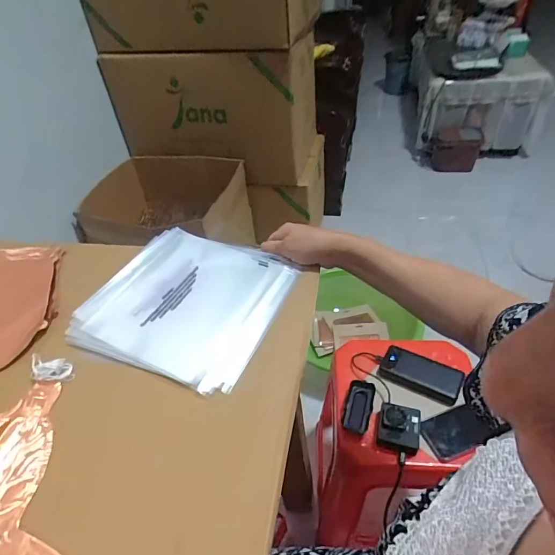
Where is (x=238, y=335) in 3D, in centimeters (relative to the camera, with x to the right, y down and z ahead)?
(-4.8, 7.1, 47.5)

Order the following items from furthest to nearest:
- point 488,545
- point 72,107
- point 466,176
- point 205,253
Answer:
point 466,176
point 72,107
point 205,253
point 488,545

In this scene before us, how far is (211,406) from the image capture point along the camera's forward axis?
16.15 inches

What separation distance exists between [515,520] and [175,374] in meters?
0.333

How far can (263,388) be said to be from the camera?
0.429m

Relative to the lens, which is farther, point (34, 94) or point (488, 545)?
point (34, 94)

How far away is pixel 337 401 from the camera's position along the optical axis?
2.736 ft

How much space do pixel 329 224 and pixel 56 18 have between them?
1525mm

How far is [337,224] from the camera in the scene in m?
2.243

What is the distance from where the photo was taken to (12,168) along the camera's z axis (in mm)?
1455

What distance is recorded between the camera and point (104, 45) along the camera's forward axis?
113.5cm

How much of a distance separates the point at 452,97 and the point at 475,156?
41.7 centimetres

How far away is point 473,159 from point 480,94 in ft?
1.255

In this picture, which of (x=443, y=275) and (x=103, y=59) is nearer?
(x=443, y=275)

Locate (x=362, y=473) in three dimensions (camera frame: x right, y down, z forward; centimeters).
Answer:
(15.4, 35.8, 71.4)

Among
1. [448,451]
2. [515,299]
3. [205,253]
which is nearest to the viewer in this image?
[515,299]

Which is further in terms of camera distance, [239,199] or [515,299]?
[239,199]

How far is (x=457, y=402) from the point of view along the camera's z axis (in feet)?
2.467

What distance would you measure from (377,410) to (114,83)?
124.0cm

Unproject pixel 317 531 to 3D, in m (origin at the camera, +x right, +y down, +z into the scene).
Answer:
(0.107, 0.679, 1.047)

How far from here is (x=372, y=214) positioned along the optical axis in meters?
2.315

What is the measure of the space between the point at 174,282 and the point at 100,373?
14.7 cm

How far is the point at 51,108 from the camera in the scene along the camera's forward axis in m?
1.309
